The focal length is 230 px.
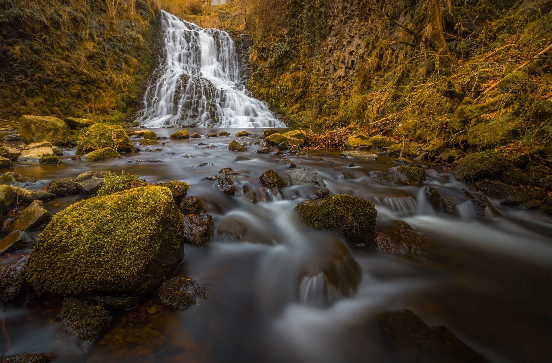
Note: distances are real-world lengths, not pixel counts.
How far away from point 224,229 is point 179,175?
89.5 inches

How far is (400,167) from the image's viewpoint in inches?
171

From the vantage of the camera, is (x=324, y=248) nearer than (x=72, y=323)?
No

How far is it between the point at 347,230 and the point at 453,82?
492 centimetres

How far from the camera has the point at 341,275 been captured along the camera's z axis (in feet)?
7.09

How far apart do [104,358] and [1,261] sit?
1.28 m

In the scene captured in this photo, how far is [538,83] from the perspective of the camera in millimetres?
3900

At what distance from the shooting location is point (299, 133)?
8013mm

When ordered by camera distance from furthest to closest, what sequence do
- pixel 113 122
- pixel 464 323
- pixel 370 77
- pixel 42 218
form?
pixel 113 122 > pixel 370 77 > pixel 42 218 > pixel 464 323

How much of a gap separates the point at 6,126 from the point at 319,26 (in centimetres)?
1628

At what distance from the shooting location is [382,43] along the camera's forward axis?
8.93m

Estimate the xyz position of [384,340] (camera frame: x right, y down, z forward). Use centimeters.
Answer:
(76, 112, 160)

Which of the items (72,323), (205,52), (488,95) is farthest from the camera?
(205,52)

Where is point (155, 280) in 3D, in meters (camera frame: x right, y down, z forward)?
(-0.95, 0.78, 1.74)

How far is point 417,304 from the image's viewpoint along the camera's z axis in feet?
6.16

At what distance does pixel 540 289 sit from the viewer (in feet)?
6.77

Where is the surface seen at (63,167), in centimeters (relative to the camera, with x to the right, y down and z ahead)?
(-456, -29, 472)

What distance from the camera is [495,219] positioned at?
3.23m

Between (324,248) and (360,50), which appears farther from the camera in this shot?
(360,50)

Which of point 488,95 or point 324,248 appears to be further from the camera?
point 488,95

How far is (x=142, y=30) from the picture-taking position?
18090mm

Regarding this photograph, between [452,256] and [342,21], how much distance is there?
44.4 ft

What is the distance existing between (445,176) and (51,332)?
18.1ft
